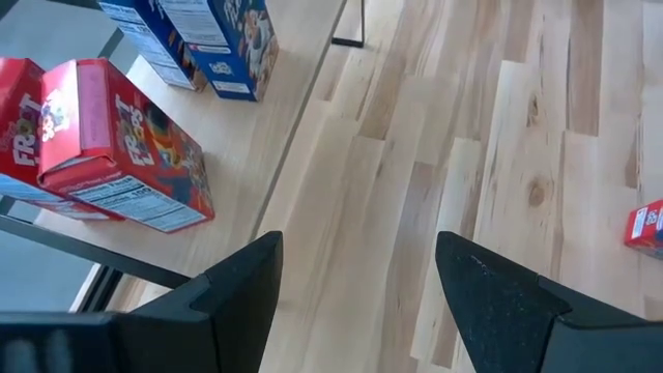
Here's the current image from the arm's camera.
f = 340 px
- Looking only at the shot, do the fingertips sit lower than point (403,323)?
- No
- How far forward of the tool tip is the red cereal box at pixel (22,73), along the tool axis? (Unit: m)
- 0.116 m
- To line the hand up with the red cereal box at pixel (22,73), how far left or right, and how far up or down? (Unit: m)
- Left by 0.199 m, up by 0.053 m
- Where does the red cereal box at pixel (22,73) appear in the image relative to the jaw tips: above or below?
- Above
